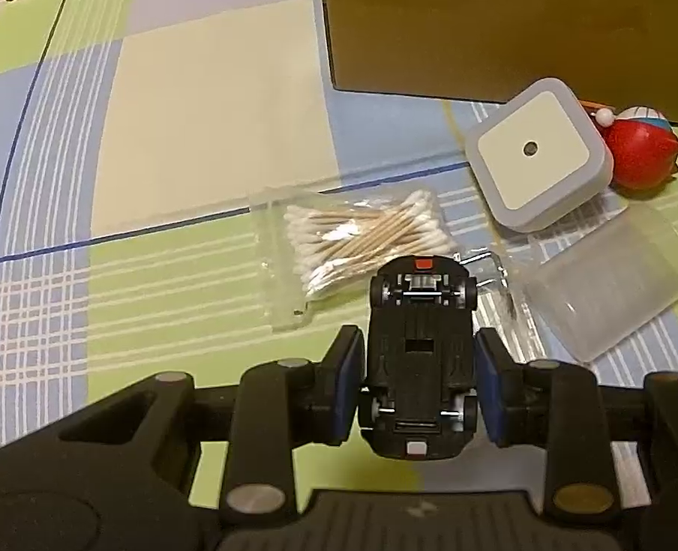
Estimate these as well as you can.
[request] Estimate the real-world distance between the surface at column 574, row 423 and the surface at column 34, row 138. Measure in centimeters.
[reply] Roughly 37.0 centimeters.
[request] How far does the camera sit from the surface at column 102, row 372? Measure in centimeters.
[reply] Roughly 26.1 centimeters.
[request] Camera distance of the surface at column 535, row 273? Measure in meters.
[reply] Roughly 0.263 meters.
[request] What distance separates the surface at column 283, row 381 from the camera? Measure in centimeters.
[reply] Roughly 10.1 centimeters.
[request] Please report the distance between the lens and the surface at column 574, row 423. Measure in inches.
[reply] Roughly 3.1 inches.
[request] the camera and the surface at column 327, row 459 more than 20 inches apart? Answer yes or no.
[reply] No.
